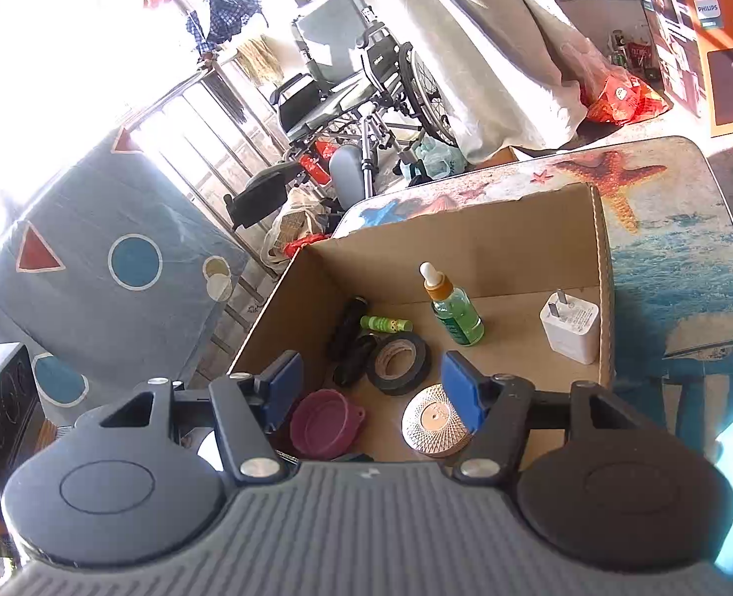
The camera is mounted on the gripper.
> Which one is closer up, pixel column 122, row 100 or pixel column 490, row 281?
pixel column 490, row 281
> I need to know if pixel column 222, row 182 is closer than 100cm to the camera. Answer yes or no.
no
> Nearer to camera: pixel column 324, row 172, or pixel column 438, row 152?
pixel column 438, row 152
